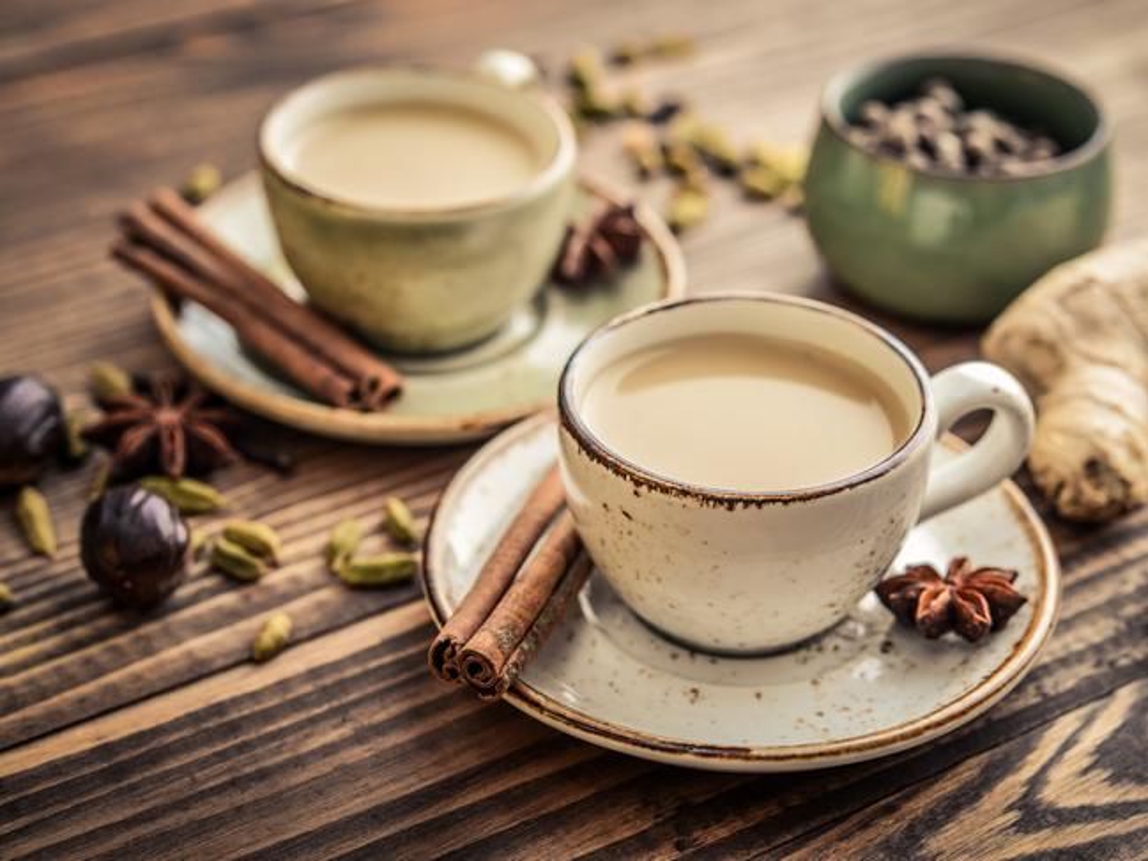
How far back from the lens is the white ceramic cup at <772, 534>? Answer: It's about 47.9 centimeters away.
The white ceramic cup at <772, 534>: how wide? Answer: Probably around 8.3 centimeters.
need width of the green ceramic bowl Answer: Maybe 9.3 centimeters.
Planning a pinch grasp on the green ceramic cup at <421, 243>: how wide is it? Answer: Something like 8.6 centimeters.
